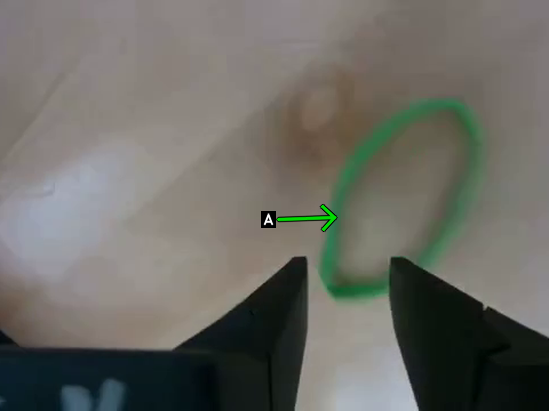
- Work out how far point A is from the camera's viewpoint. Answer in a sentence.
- Point A sits about 0.124 metres away.
